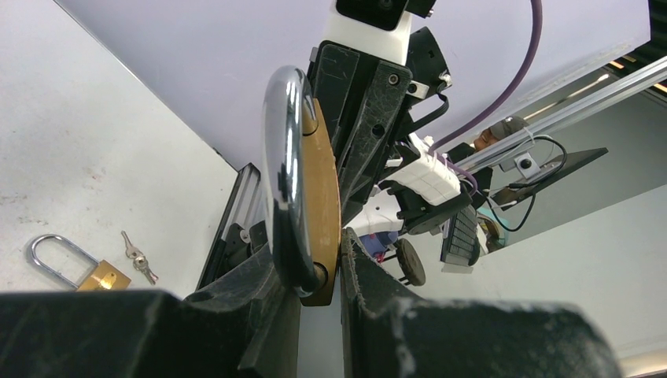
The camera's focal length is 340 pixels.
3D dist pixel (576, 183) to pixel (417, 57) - 301 centimetres
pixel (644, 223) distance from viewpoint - 230 centimetres
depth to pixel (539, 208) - 271 centimetres
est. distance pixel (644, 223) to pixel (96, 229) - 307 centimetres
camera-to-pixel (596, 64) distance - 79 centimetres
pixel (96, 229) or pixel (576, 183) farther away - pixel (576, 183)
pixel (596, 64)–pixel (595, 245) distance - 213 centimetres
